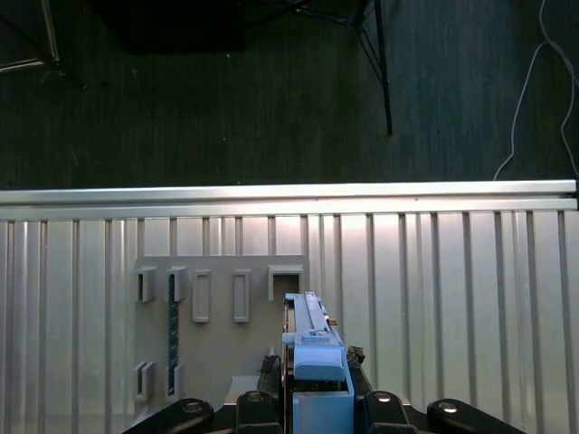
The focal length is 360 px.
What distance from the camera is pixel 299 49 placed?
129.2 centimetres

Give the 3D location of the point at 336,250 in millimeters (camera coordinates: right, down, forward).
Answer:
(56, 35, 435)

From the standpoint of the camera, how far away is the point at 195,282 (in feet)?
1.35

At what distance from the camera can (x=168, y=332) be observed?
39.5 cm

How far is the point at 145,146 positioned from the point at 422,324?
1.15 meters

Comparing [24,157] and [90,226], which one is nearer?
[90,226]

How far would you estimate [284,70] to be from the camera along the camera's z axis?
1.29 metres

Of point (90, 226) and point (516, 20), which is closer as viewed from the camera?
point (90, 226)

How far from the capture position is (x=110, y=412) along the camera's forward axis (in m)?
0.42

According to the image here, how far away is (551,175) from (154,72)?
1.49 meters

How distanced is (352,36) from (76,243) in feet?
3.99

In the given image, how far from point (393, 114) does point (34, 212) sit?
1.16m

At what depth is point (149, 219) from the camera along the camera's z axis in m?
0.43

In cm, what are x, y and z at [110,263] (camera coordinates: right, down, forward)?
(-21.5, 5.1, 42.8)

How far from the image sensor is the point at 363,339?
42.7cm

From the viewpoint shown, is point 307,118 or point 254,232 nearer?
point 254,232

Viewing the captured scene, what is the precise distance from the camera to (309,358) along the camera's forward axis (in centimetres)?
12.6
